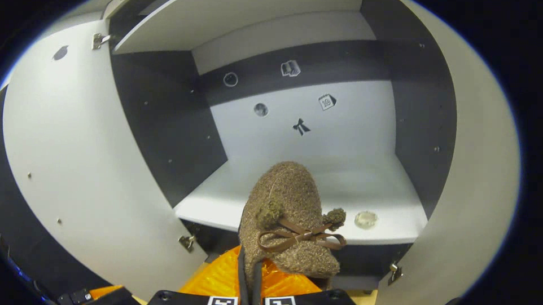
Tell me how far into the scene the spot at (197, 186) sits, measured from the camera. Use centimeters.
44.0 centimeters
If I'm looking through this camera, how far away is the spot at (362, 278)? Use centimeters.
26.9 centimeters
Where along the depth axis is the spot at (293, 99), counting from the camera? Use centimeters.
43.3 centimeters
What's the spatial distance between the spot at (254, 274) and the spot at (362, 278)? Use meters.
0.368 meters
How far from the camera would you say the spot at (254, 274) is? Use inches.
3.4 inches
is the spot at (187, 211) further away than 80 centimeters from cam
no
